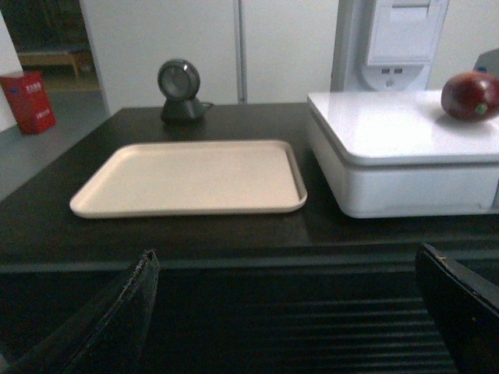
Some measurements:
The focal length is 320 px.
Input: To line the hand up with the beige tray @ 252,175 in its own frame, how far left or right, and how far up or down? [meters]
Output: 0.014m to the left; 0.148m down.
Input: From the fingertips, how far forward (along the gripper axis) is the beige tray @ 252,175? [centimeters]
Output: 34.7cm.
